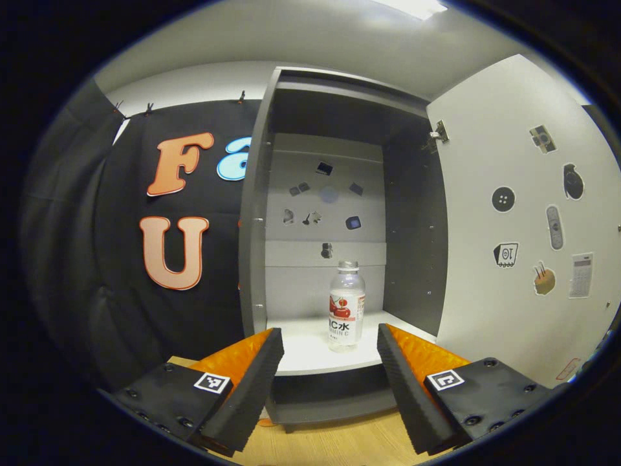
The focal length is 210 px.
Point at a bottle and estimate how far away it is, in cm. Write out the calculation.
Position in the image: (346, 303)
Opposite edges: (329, 306), (364, 307)
Size in pixels = √((364 − 329)² + (307 − 306)²) = 35 px
Physical size ≈ 6.0 cm
Depth = focal length × physical size / size in pixels = 210 × 6.0 / 35 = 36.0 cm
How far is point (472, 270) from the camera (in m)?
0.288
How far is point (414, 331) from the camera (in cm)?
40.0
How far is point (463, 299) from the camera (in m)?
0.295
